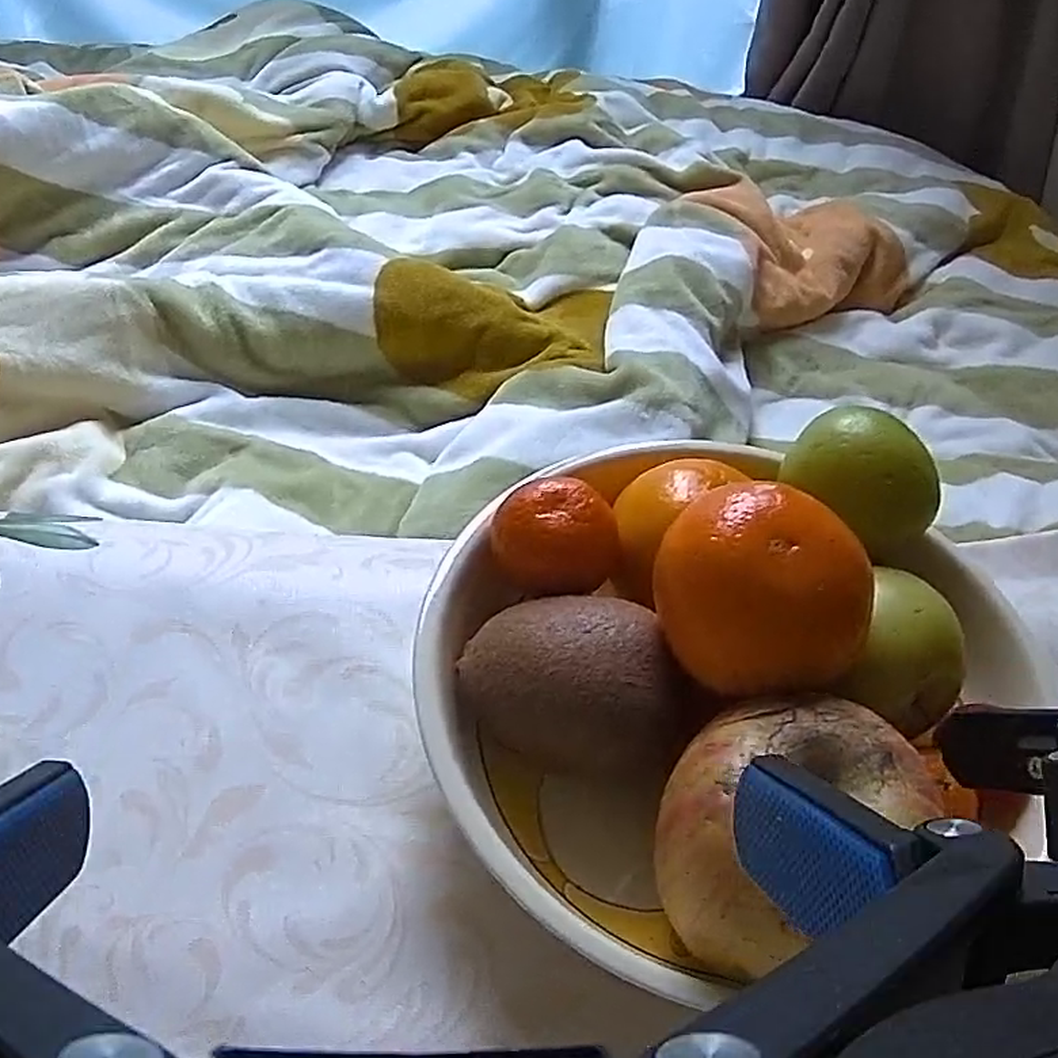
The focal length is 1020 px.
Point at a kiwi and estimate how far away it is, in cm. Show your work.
Location: (578, 684)
Endpoints: (460, 687), (691, 687)
Size in pixels = 691 - 460 = 231 px
Physical size ≈ 6.0 cm
Depth = focal length · physical size / size in pixels = 1020 · 6.0 / 231 = 26.5 cm
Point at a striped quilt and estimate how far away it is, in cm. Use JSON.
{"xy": [276, 267], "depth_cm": 72.0}
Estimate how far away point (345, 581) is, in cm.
33.0
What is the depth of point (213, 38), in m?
1.084
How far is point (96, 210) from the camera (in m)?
0.794
